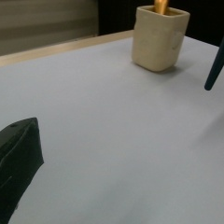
How broad is the cup at (160, 38)? [centimetres] No need to be exact. Reply in plain English.
It's about 10 centimeters across.
